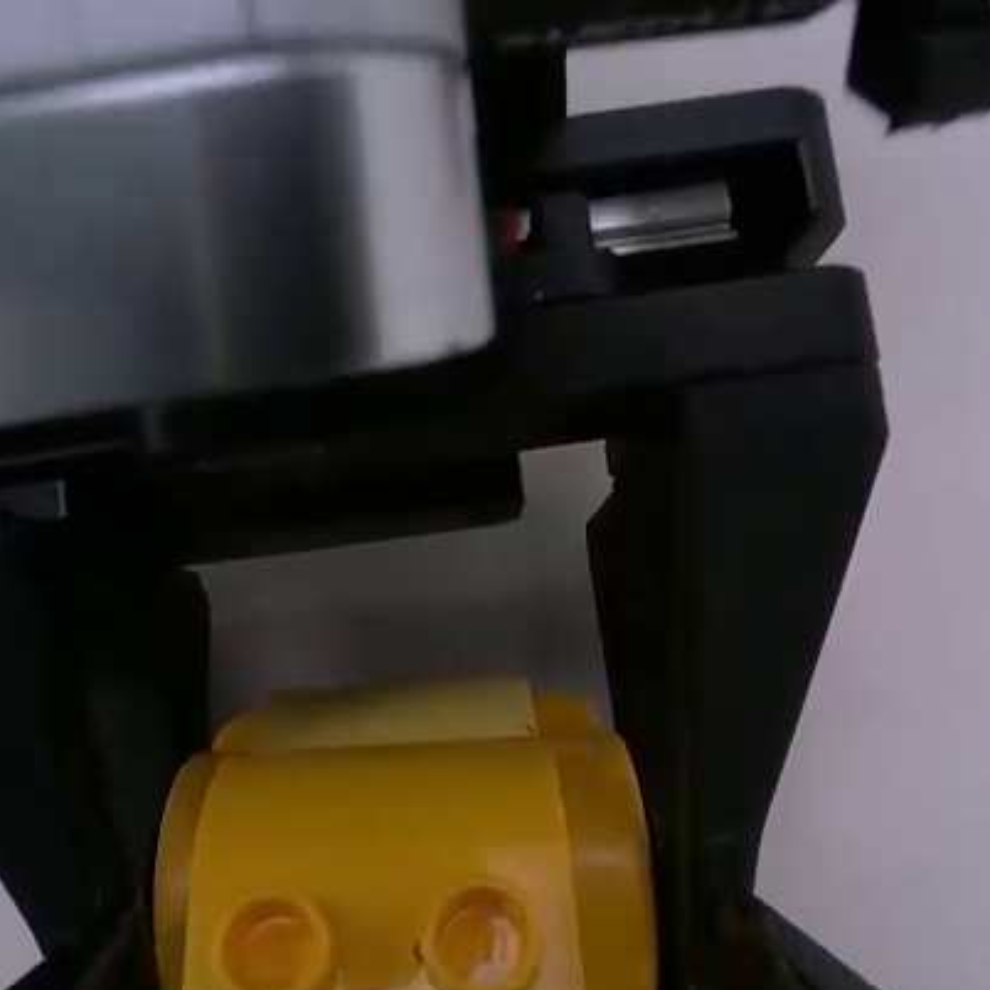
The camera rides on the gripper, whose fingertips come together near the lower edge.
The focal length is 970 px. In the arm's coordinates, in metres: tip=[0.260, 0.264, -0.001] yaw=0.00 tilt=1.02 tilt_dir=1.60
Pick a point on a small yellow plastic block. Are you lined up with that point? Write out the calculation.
Small yellow plastic block: pixel (405, 900)
Spot straight below the gripper: (438, 956)
Error right in the picture ≈ -0.002 m
Error up in the picture ≈ 0.001 m
Picture right, in the arm's axes = (cos(yaw), sin(yaw)) = (cos(0.00), sin(0.00)) = (1.000, 0.000)
Picture up, in the arm's axes = (-sin(yaw), cos(yaw)) = (0.000, 1.000)
Move = error right × picture right + error up × picture up = -0.002 × (1.000, 0.000) + 0.001 × (0.000, 1.000) = (-0.002, 0.001) m
Goal = tip + move = (0.260, 0.264) + (-0.002, 0.001) = (0.258, 0.265) m
Distance to move = √((-0.002)² + 0.001²) = 0.002 m
Lined up (within 0.02 m)? 0.002 < 0.02, so yes
